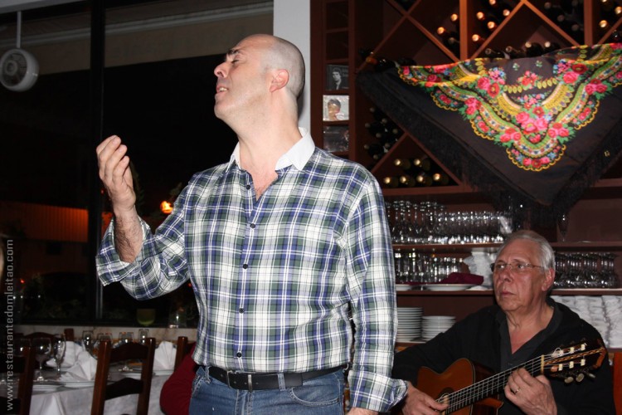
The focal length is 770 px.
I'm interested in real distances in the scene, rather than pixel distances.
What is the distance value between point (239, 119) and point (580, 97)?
2.41 metres

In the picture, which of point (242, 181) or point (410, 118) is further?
point (410, 118)

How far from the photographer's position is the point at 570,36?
3818mm

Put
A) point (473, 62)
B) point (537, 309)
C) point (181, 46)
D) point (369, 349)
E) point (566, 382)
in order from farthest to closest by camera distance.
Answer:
1. point (181, 46)
2. point (473, 62)
3. point (537, 309)
4. point (566, 382)
5. point (369, 349)

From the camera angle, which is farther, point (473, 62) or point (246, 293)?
point (473, 62)

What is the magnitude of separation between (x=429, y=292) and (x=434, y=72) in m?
1.13

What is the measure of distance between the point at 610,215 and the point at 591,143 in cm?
62

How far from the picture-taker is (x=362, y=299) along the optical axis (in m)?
1.58

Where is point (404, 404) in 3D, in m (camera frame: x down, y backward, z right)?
(0.73, -2.85, 0.35)

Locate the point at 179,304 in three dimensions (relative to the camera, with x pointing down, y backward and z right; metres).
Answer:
(0.63, -5.00, -0.85)

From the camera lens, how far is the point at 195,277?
5.55 feet

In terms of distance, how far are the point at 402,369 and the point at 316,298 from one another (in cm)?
156

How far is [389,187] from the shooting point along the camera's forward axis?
4.02 meters

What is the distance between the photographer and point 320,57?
4188 millimetres

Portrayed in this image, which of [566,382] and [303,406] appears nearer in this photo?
[303,406]

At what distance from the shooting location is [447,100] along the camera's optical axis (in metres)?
3.92

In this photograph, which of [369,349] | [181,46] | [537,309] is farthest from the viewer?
[181,46]

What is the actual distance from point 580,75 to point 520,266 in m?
1.24

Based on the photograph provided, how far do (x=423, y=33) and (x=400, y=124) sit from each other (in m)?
0.54

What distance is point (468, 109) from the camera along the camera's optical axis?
12.7 ft

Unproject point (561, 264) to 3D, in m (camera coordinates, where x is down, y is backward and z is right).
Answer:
(0.27, -3.65, 1.19)

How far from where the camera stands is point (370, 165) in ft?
13.6

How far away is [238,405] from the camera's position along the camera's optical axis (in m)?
1.56
